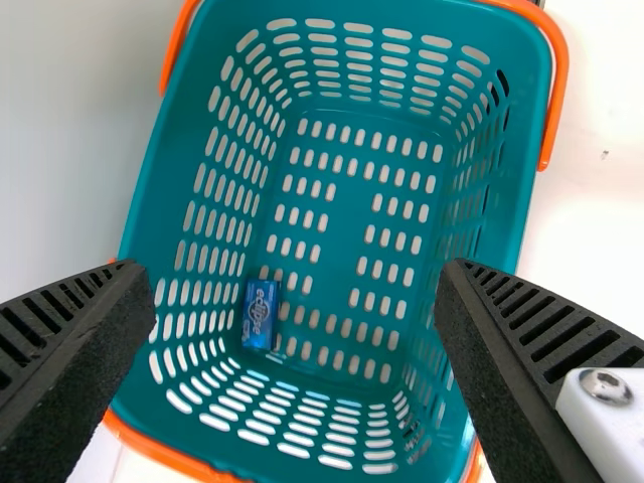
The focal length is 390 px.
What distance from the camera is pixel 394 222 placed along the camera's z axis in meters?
0.45

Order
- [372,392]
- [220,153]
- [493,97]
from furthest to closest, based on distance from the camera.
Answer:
[372,392] > [220,153] > [493,97]

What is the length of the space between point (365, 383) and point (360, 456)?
129 mm

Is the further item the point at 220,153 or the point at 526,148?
the point at 220,153

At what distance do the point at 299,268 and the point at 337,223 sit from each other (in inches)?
2.71

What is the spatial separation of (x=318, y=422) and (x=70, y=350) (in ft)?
1.04

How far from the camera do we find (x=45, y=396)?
0.07m

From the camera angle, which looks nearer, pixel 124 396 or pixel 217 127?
pixel 124 396

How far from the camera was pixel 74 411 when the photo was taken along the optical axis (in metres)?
0.08

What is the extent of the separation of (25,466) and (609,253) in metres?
0.35

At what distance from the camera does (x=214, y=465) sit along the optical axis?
10.73 inches

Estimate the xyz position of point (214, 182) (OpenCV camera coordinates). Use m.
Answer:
(-0.098, -0.048, 0.360)

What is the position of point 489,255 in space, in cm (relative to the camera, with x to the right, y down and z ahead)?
(11.4, 1.3, 26.7)

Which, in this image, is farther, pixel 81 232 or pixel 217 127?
pixel 81 232

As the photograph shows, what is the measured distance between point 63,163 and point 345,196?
0.31 m

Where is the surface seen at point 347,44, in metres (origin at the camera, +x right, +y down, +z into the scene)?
(0.024, -0.177, 0.364)

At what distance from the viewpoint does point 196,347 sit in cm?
38.4

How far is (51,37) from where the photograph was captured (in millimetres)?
391

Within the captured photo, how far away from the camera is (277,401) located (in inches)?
14.89

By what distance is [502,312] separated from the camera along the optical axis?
0.09 metres

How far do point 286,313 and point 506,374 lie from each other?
39.7cm

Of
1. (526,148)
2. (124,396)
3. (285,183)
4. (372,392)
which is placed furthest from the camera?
(285,183)

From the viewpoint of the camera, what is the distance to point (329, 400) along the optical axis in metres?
0.40
